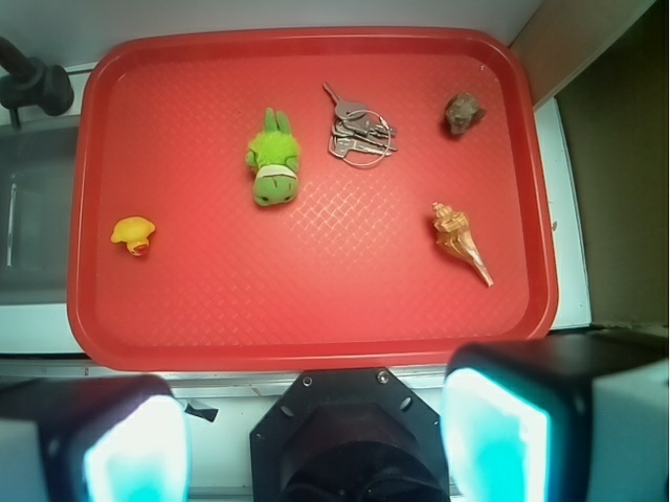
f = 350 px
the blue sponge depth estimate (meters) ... Not found
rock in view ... True
